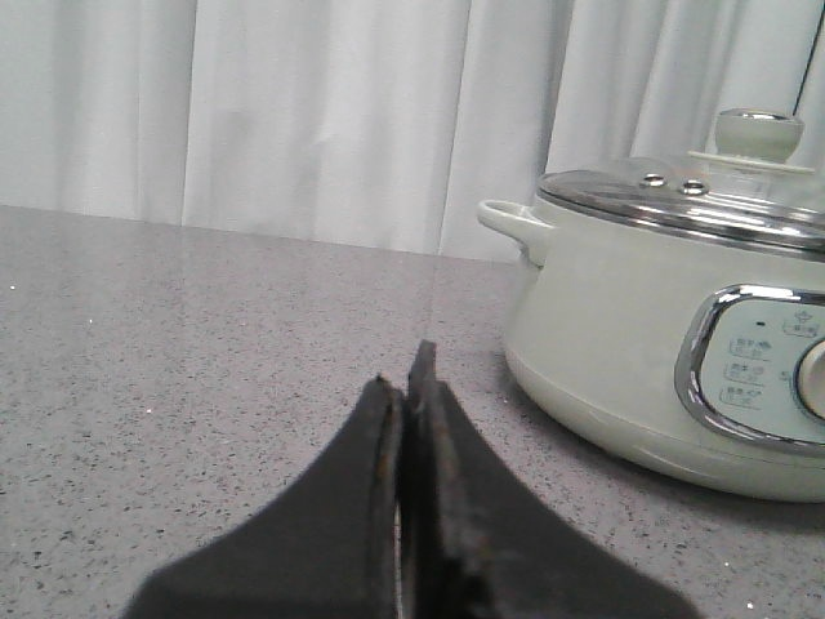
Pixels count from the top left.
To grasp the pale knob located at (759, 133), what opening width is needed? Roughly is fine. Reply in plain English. It measures about 3 centimetres.
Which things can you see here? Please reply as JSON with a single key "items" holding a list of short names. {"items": ["electric pot", "speckled tabletop", "pale backdrop", "gripper fingers"]}
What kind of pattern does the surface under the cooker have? Fine dark speckles
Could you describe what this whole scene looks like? A pale green electric pot with a clear lid sits on the right side of a speckled grey surface. Dark gripper fingers reach in from the bottom of the view, and a pale, pleated curtain-like backdrop hangs behind everything.
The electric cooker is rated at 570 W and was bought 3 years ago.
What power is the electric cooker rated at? The electric cooker is rated at 570 W.
